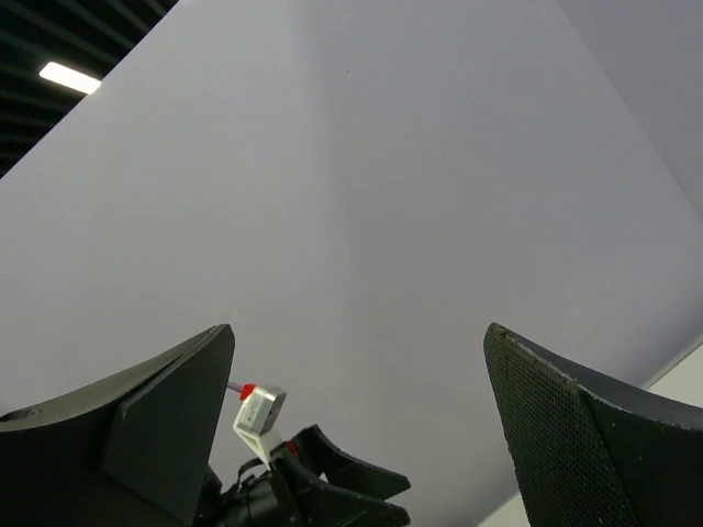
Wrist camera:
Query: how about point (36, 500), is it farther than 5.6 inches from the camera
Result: No.
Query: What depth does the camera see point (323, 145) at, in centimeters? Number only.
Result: 63.6
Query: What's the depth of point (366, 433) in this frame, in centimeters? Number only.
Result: 74.4
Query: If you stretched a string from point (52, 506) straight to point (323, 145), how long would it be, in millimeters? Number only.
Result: 613
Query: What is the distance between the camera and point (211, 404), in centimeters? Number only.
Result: 12.7
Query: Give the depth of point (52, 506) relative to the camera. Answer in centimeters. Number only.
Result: 6.5
